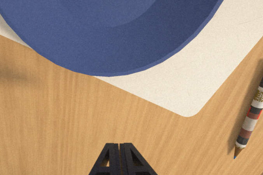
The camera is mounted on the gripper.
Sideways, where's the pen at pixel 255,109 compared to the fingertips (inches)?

For the pen at pixel 255,109: 5.3 in to the right.

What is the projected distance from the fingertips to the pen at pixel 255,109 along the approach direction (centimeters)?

Looks like 5.3 cm.

